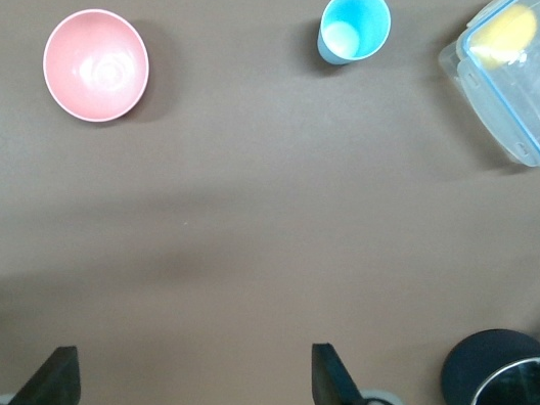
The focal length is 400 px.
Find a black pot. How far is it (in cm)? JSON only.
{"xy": [501, 378], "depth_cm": 51.7}
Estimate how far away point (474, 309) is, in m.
0.558
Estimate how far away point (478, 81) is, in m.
0.451
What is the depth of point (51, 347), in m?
0.609
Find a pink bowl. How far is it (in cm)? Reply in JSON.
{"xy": [95, 64], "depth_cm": 52.9}
